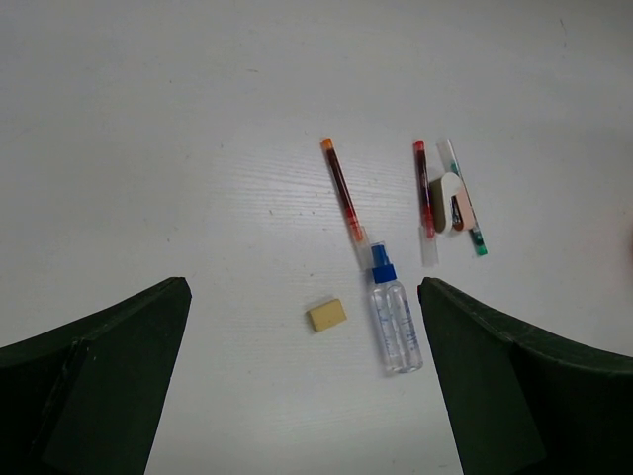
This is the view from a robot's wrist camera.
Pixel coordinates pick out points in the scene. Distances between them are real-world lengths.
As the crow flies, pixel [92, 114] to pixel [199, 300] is 19 cm.
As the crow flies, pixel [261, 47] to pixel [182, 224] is 20 cm.
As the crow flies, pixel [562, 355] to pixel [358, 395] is 34 cm.
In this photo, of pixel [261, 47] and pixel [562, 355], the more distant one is pixel [261, 47].
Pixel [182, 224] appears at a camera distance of 35 cm.
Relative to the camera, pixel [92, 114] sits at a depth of 34 cm.
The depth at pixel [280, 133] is 39 cm.
